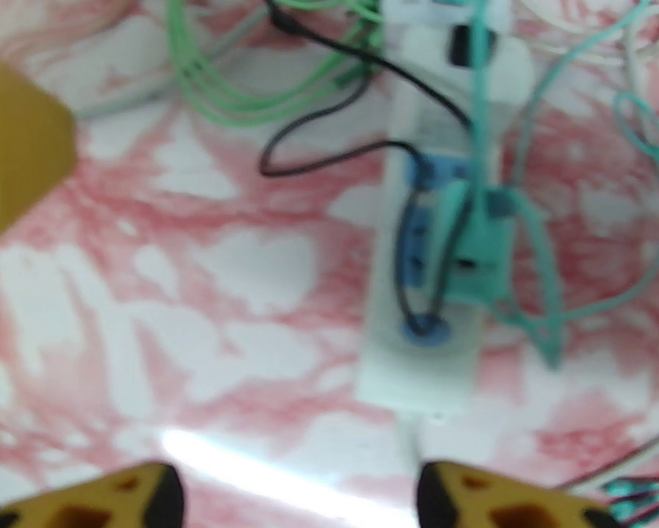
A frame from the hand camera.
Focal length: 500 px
[request] What's the distance to the teal plug at (484, 248) from the camera position in cm? Roughly is fine. Return JSON.
[reply] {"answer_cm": 16}
[request] Taking depth into account, what's the distance between the teal plug at (484, 248) and the strip at (421, 351) in cm? Roughly is fine. Return JSON.
[reply] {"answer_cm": 6}
[request] Find the distance between the surface at (610, 282) and the camera. (in cm) Roughly is fine. Return JSON.
[reply] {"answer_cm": 22}
[request] the depth at the strip at (421, 351) in cm? Roughly is fine. Return JSON.
[reply] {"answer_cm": 20}
[request] Depth ordering question: the surface at (419, 356) in front of the surface at (132, 319) relative to the camera? Return JSON.
[reply] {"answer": true}
